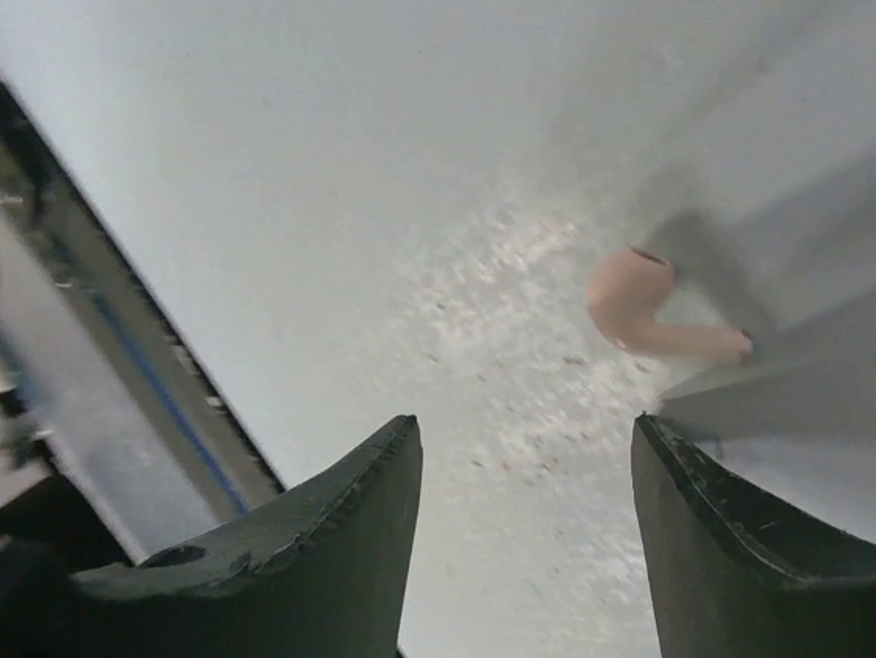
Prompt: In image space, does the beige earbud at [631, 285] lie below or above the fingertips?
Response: In the picture, the beige earbud at [631, 285] is above the fingertips.

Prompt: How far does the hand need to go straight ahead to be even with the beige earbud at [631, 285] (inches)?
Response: 0.5 in along the approach axis.

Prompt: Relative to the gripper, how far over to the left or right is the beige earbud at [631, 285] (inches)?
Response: Roughly 0.8 in to the right.

